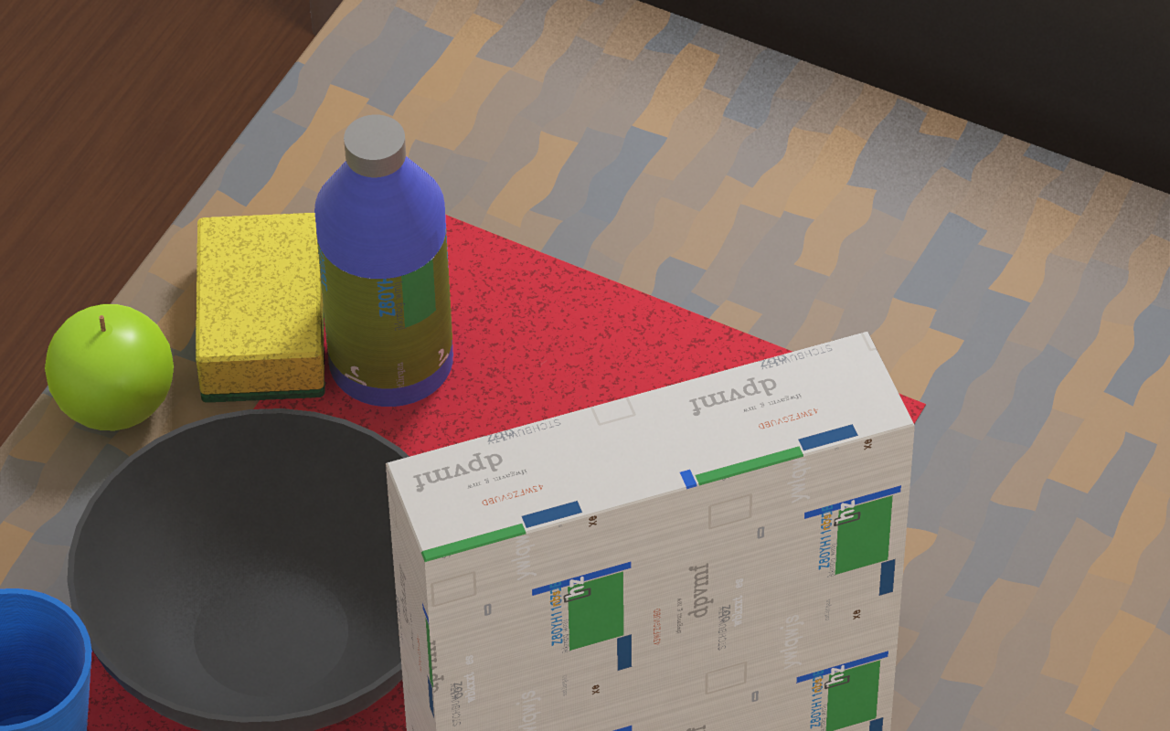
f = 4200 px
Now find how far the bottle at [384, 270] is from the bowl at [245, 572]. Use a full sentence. A straight line from the bowl at [245, 572] to the bottle at [384, 270] would be 0.17 m long.
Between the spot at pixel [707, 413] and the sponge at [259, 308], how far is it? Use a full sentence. Between the sponge at [259, 308] and the spot at pixel [707, 413], the distance is 0.43 m.
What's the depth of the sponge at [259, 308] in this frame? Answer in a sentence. The distance from the camera to the sponge at [259, 308] comes out to 2.17 m.
